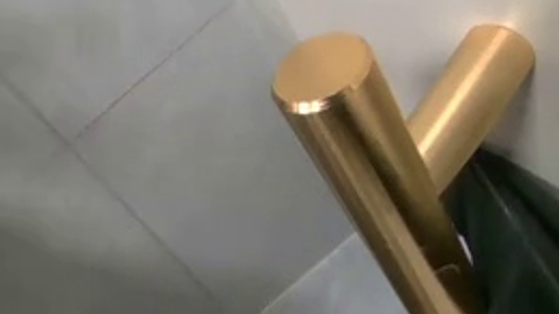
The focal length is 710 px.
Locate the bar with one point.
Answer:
(407,231)

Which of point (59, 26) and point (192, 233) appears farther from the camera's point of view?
point (192, 233)

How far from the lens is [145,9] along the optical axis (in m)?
0.60

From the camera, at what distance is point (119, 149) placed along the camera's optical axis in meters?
0.67

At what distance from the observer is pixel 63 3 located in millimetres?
557

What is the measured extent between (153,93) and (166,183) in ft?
0.38

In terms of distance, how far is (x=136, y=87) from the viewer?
0.64 metres

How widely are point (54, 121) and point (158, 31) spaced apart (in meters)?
0.12

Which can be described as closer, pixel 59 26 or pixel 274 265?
pixel 59 26

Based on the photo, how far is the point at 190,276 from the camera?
82.1 centimetres

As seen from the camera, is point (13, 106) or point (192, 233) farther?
point (192, 233)

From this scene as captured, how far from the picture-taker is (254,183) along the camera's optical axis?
0.78 meters

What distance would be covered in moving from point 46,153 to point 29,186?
1.51 inches

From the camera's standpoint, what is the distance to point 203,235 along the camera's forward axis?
2.593 feet

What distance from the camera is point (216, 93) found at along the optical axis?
2.239 ft

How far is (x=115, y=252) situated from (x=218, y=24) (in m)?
0.27

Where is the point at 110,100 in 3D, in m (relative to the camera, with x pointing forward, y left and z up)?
(0.632, 0.154, 0.053)

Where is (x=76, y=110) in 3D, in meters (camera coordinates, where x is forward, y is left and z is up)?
(0.623, 0.185, 0.043)
